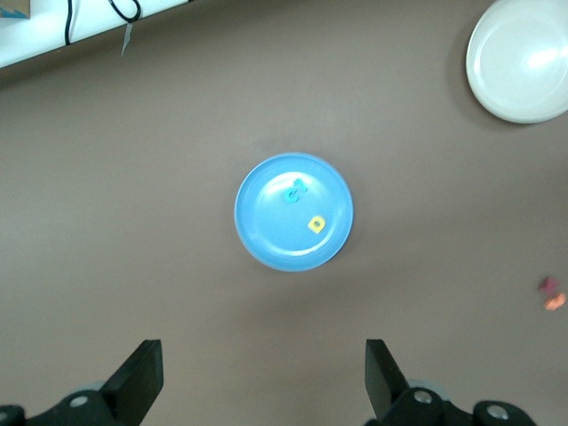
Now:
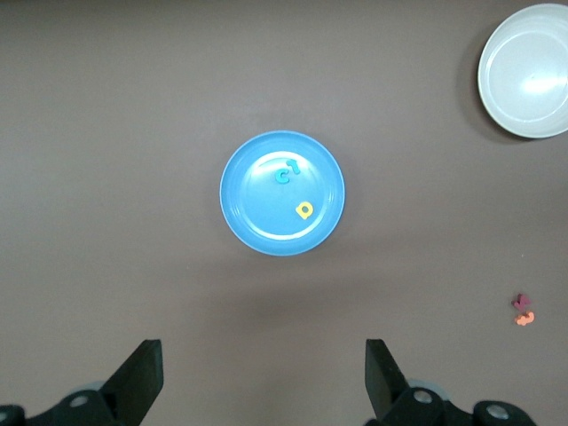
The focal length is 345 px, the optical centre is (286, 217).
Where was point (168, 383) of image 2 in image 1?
[213, 402]
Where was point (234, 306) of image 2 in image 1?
[264, 323]
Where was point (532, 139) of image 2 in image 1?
[532, 124]
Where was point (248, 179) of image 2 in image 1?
[259, 203]
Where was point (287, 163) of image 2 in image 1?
[294, 183]
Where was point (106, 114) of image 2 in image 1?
[124, 163]
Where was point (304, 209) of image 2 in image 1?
[316, 223]
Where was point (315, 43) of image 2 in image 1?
[304, 66]
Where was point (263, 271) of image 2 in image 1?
[285, 287]
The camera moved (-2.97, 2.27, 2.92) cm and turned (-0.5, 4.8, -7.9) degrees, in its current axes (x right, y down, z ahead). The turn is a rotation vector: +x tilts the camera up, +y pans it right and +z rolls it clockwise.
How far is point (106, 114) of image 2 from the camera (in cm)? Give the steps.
Same point in image 1: (124, 163)
Lens distortion: small
Corrected for the turn = (124, 163) rotated by (0.5, -4.8, 7.9) degrees = (97, 133)
Disparity in y = 133 − 114 = 19 px
Pixels from centre = 133 − 217 = -84 px
Depth = (focal length × move down − pixels from centre × move ahead) ÷ disparity = (345 × 2.27 − (-84) × 2.92) ÷ 19 = (783.15 − (-245.28)) ÷ 19 = 1028.43 ÷ 19 = 54.1 cm
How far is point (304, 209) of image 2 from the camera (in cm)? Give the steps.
Same point in image 1: (316, 223)
Lens distortion: small
Corrected for the turn = (316, 223) rotated by (0.5, -4.8, 7.9) degrees = (286, 222)
Disparity in x = 286 − 304 = -18 px
Pixels from centre = 286 − 286 = 0 px
Depth = (focal length × move right − pixels from centre × move ahead) ÷ disparity = (345 × (-2.97) − 0 × 2.92) ÷ (-18) = (-1024.65 − 0) ÷ (-18) = -1024.65 ÷ (-18) = 56.9 cm
